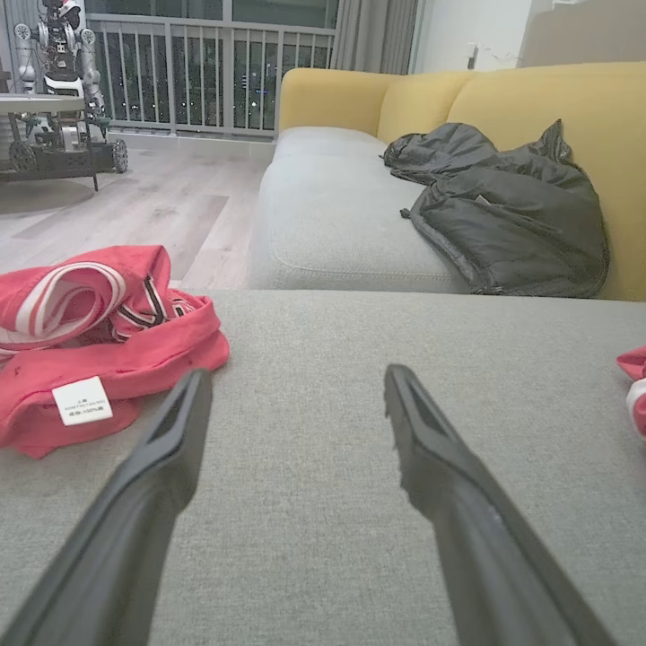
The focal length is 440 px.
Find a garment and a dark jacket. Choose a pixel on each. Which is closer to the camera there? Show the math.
Garment: pixel (82, 319), depth ~ 29.0 cm
Dark jacket: pixel (508, 213), depth ~ 68.0 cm
Comparison: 29.0 < 68.0
Closer to the camera: garment
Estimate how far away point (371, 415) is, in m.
0.305
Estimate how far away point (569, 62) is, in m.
1.389
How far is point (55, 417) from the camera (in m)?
0.263
